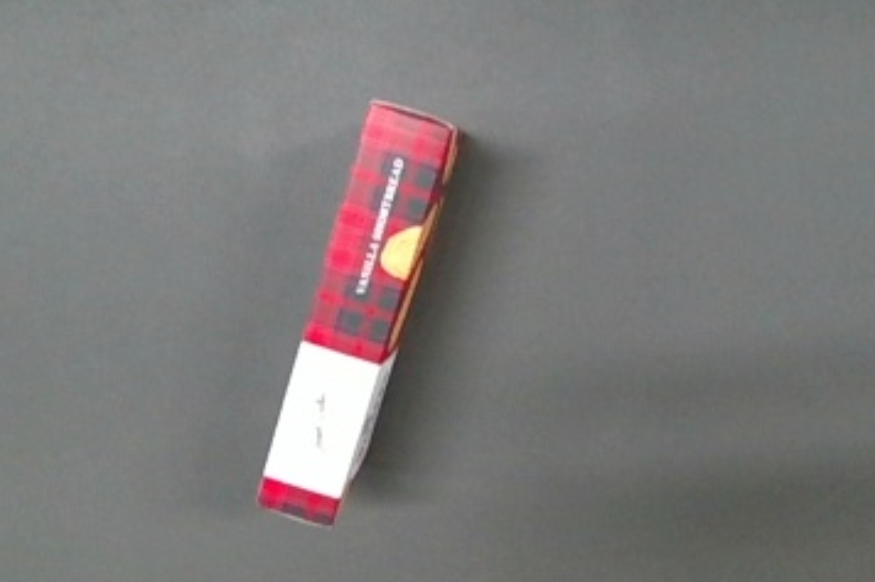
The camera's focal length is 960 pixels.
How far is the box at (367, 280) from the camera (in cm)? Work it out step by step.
Actual span ≈ 21.5 cm
Opposite edges: (296, 517), (419, 113)
Span in the image = √((419 - 296)² + (517 - 113)²) = 422 px
Depth = focal length · actual span / span in the image = 960 · 21.5 / 422 = 48.9 cm
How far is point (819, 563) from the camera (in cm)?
57.8
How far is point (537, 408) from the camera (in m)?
0.570
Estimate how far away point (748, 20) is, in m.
0.522
